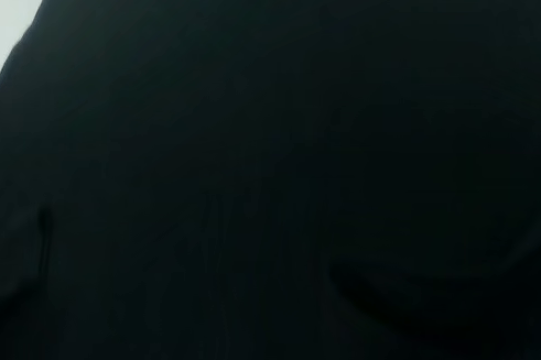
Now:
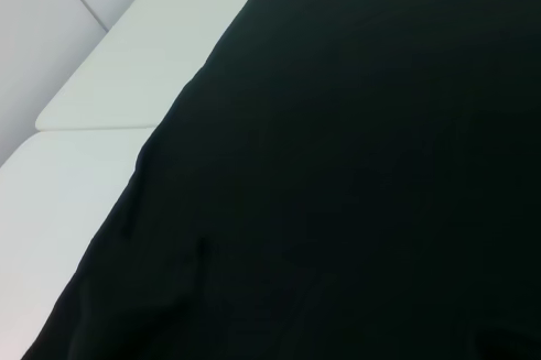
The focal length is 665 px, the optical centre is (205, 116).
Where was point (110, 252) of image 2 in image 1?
out of view
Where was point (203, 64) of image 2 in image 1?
[31, 22]
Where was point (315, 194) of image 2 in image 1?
[157, 145]
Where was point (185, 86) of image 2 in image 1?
[14, 48]
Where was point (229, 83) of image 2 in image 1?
[60, 40]
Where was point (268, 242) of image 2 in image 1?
[112, 204]
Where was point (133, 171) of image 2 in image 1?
out of view
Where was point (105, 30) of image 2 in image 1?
out of view
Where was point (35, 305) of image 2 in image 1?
out of view
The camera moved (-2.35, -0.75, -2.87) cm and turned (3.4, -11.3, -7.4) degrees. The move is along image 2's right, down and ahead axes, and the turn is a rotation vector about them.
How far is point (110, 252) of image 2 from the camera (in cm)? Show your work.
Same point in image 1: out of view, so can't triangulate
Depth ≈ 48.0 cm
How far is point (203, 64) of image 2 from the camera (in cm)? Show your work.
Same point in image 1: (31, 22)
Lens distortion: small
Without the rotation = (31, 22) rotated by (-3.4, 11.3, 7.4) degrees = (177, 52)
Disparity in x = 177 − 203 = -26 px
Pixels from centre = 177 − 205 = -28 px
Depth = (focal length × move right − pixels from centre × move ahead) / disparity = (665 × (-2.35) − (-28) × (-2.87)) / (-26) = (-1562.75 − 80.36) / (-26) = -1643.11 / (-26) = 63.2 cm
